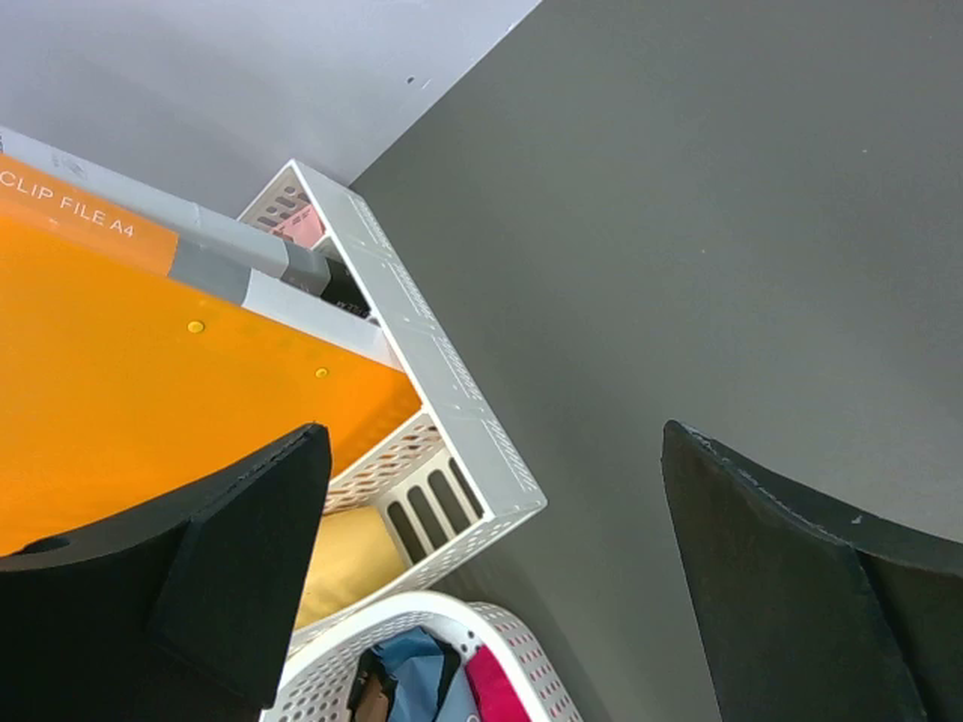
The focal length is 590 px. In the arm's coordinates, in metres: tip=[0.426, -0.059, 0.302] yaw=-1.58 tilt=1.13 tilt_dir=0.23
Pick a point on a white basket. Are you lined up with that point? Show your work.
White basket: pixel (319, 673)
Where the gripper would land if lowered straight down: (689, 466)
Error right in the picture ≈ -0.260 m
Error up in the picture ≈ -0.146 m
Picture right, in the arm's axes = (cos(yaw), sin(yaw)) = (cos(-1.58), sin(-1.58)) = (-0.009, -1.000)
Picture up, in the arm's axes = (-sin(yaw), cos(yaw)) = (1.000, -0.009)
Move = error right × picture right + error up × picture up = -0.260 × (-0.009, -1.000) + (-0.146) × (1.000, -0.009) = (-0.144, 0.261) m
New position = tip + move = (0.426, -0.059) + (-0.144, 0.261) = (0.282, 0.202) m
Length of the move = √((-0.144)² + 0.261²) = 0.298 m
Lined up (within 0.02 m)? 0.298 ≥ 0.02, so no
